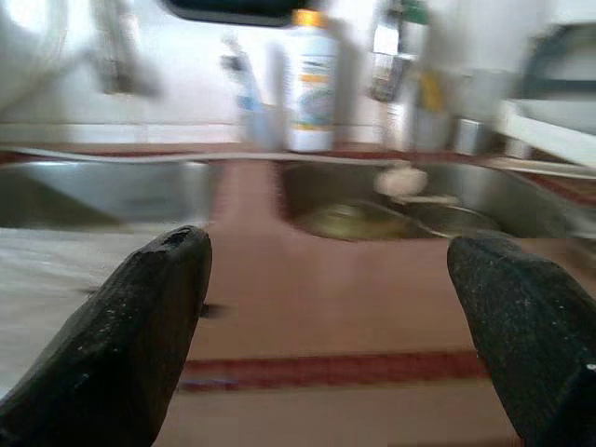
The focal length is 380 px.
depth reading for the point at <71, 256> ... 30.8 cm
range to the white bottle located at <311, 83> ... 63.1 cm
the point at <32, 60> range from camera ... 64.4 cm
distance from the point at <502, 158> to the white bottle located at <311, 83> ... 36.8 cm
